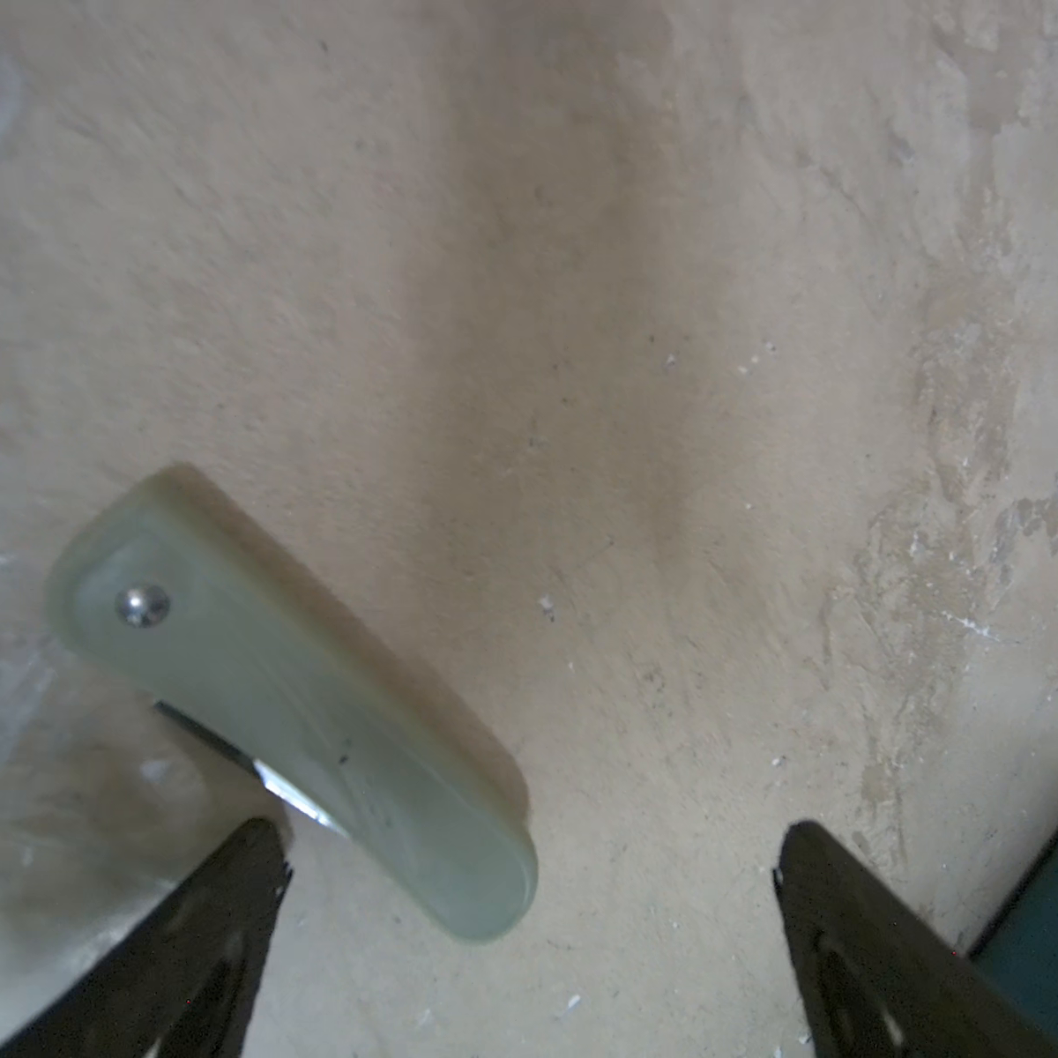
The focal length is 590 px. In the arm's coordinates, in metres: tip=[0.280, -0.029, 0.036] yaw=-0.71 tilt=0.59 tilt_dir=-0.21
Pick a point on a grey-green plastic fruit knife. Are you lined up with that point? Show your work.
Grey-green plastic fruit knife: pixel (167, 600)
Spot straight below the gripper: (484, 797)
Error right in the picture ≈ -0.046 m
Error up in the picture ≈ 0.044 m
Picture right, in the arm's axes = (cos(yaw), sin(yaw)) = (cos(-0.71), sin(-0.71)) = (0.758, -0.652)
Picture up, in the arm's axes = (-sin(yaw), cos(yaw)) = (0.652, 0.758)
Move = error right × picture right + error up × picture up = -0.046 × (0.758, -0.652) + 0.044 × (0.652, 0.758) = (-0.006, 0.063) m
New position = tip + move = (0.280, -0.029) + (-0.006, 0.063) = (0.274, 0.034) m
Distance to move = √((-0.006)² + 0.063²) = 0.063 m
Lined up (within 0.02 m)? 0.063 ≥ 0.02, so no
